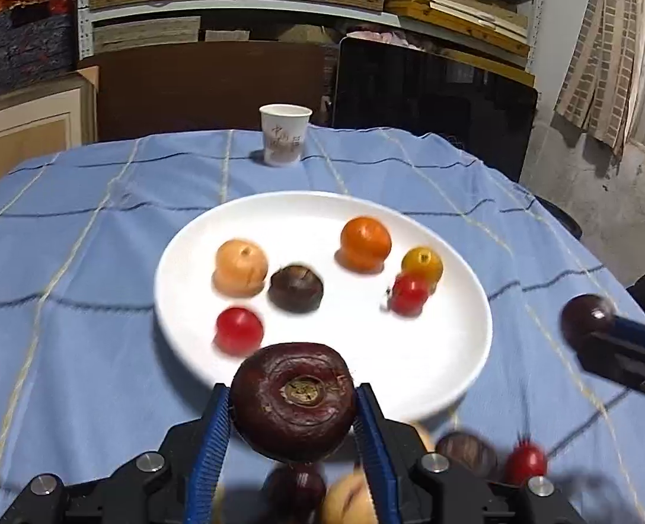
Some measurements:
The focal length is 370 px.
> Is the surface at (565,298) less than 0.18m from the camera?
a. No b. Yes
a
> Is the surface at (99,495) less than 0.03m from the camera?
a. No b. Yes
a
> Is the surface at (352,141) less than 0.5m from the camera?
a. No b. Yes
a
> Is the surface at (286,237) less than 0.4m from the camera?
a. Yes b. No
a
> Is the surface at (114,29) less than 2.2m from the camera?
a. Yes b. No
a
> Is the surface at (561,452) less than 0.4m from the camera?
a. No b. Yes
b
